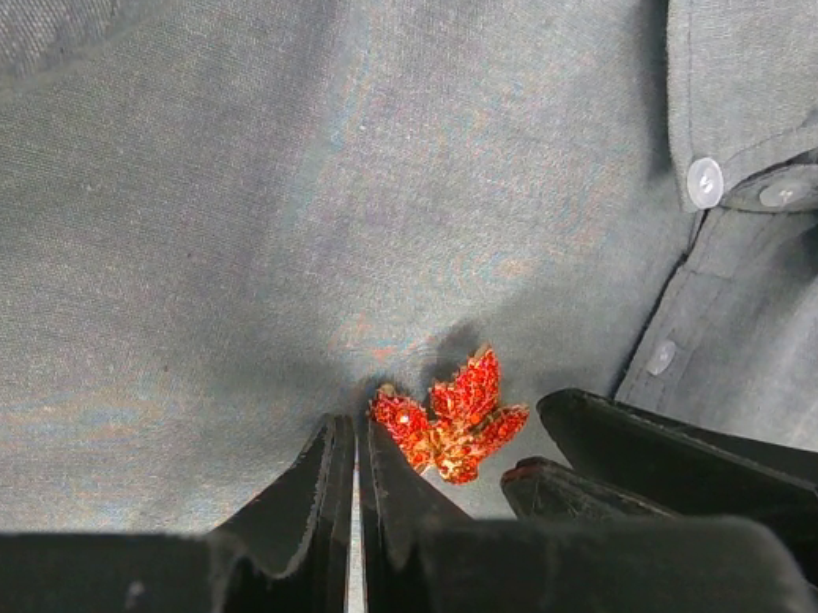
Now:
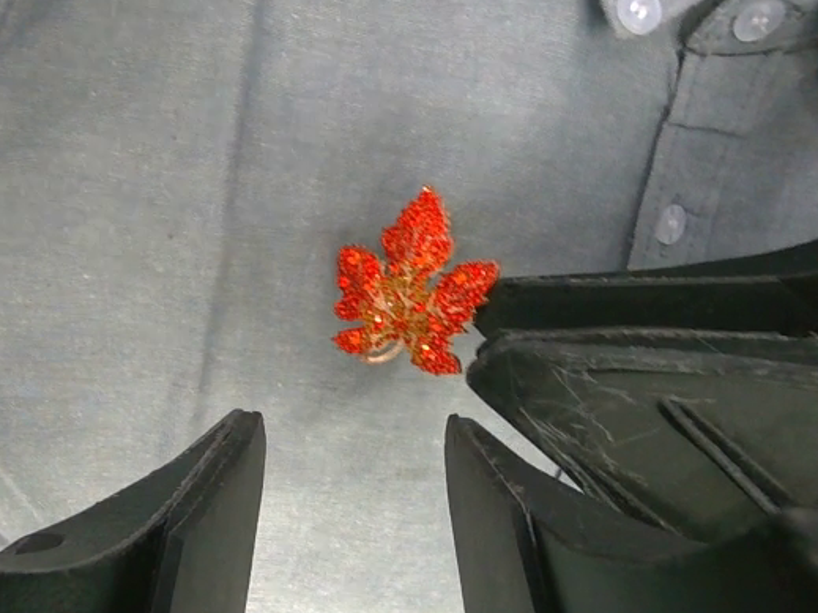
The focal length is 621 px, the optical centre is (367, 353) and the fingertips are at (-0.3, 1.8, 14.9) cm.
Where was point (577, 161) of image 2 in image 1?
[607, 303]
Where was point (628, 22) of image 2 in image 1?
[694, 194]
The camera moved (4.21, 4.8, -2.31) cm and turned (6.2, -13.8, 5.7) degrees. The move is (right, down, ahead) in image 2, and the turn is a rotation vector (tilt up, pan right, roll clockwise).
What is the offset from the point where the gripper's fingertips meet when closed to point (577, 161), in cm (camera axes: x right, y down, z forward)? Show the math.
Match in image 1: (607, 303)
Lens distortion: small
Corrected for the turn = (607, 303) rotated by (-6.2, 13.8, -5.7) degrees = (795, 334)
Shift in x = 795 − 577 = 218 px
Pixels from centre = 795 − 367 = 428 px
Depth = (focal length × move right − pixels from centre × move ahead) ÷ shift = (621 × 4.21 − 428 × (-2.31)) ÷ 218 = (2614.41 − (-988.68)) ÷ 218 = 3603.09 ÷ 218 = 16.5 cm
Right of the camera = (x − centre x) × depth ÷ focal length = (577 − 367) × 16.5 ÷ 621 = 5.6 cm
Down from the camera = (y − centre y) × depth ÷ focal length = (161 − 353) × 16.5 ÷ 621 = -5.1 cm
From the fingertips = (right, down, depth) − fingertips = (5.6, -5.1, 16.5) − (-0.3, 1.8, 14.9) = (5.9, -6.9, 1.6) cm
Between the fingers? no
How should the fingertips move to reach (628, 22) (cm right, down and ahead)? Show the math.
Match in image 1: (694, 194)
Lens distortion: small
Corrected for the turn = (694, 194) rotated by (-6.2, 13.8, -5.7) degrees = (886, 199)
Shift in x = 886 − 628 = 258 px
Pixels from centre = 886 − 367 = 519 px
Depth = (focal length × move right − pixels from centre × move ahead) ÷ shift = (621 × 4.21 − 519 × (-2.31)) ÷ 258 = (2614.41 − (-1198.89)) ÷ 258 = 3813.3 ÷ 258 = 14.8 cm
Right of the camera = (x − centre x) × depth ÷ focal length = (628 − 367) × 14.8 ÷ 621 = 6.2 cm
Down from the camera = (y − centre y) × depth ÷ focal length = (22 − 353) × 14.8 ÷ 621 = -7.9 cm
From the fingertips = (right, down, depth) − fingertips = (6.2, -7.9, 14.8) − (-0.3, 1.8, 14.9) = (6.5, -9.7, -0.1) cm
Between the fingers? no
